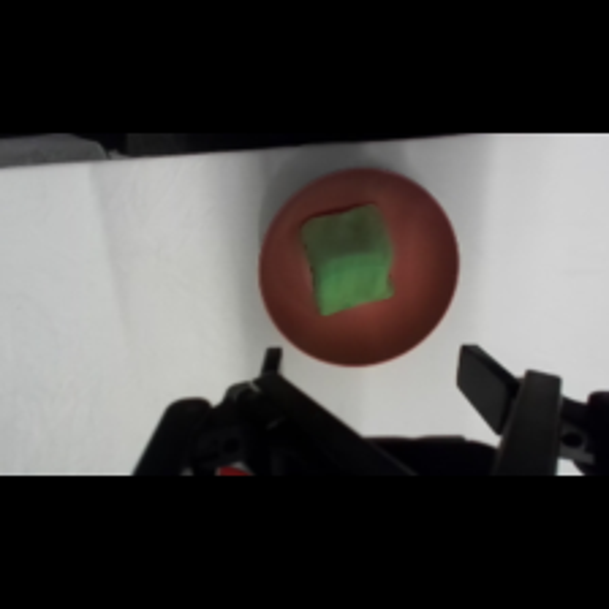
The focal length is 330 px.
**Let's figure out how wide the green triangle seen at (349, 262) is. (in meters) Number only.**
0.075

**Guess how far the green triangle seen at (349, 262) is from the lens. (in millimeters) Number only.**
293

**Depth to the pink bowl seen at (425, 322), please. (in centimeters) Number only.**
30.7

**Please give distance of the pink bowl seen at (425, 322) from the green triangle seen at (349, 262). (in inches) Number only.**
3.6

